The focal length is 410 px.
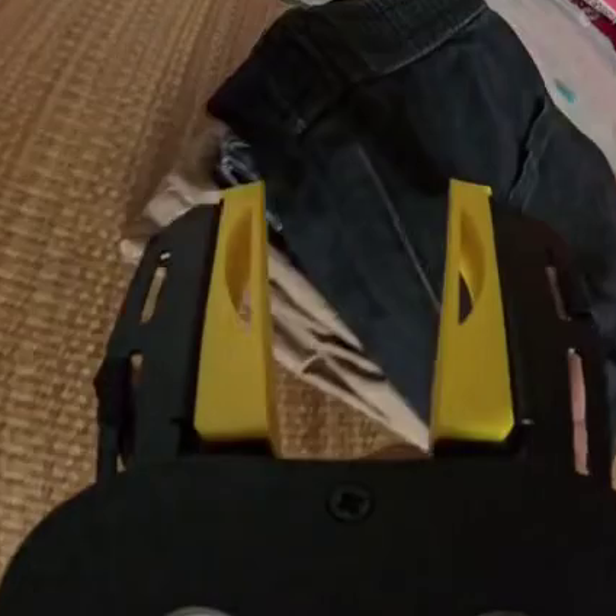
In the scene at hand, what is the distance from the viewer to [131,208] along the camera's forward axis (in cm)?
41.2

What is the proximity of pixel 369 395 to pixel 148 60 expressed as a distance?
0.491 meters

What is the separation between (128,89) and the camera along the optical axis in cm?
43.9

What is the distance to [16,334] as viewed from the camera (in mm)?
337

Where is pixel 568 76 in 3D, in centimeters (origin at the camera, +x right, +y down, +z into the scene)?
(92.9, -77.7, 111.1)

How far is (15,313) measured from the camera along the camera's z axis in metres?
0.340

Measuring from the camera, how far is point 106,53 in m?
0.434

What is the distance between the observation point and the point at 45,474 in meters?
0.322

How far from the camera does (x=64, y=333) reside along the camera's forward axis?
1.175 ft

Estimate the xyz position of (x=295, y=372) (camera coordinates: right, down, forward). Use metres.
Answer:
(-0.013, 0.067, 0.436)

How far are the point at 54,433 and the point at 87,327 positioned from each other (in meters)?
0.102

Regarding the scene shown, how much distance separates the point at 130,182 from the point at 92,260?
0.097 meters

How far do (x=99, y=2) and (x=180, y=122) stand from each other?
24.6 centimetres

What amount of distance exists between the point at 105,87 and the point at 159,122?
84 millimetres

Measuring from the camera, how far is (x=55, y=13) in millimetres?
411

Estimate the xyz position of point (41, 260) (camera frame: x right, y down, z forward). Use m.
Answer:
(-0.258, -0.030, 0.361)

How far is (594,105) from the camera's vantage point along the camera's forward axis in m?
1.136

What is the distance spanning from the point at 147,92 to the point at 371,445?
0.489 m
